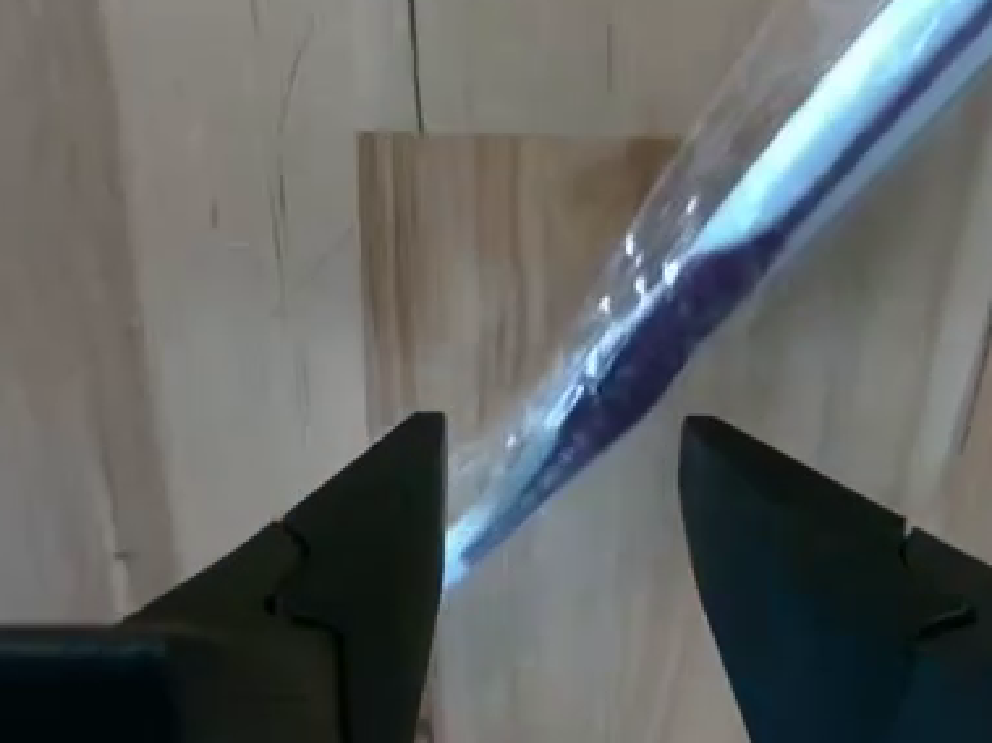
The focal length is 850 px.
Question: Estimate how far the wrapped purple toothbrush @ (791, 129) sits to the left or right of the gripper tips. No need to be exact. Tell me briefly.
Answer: Looks like 0.03 meters to the right.

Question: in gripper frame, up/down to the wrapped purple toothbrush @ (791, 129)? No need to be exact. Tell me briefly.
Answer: The wrapped purple toothbrush @ (791, 129) is 0.04 meters up.

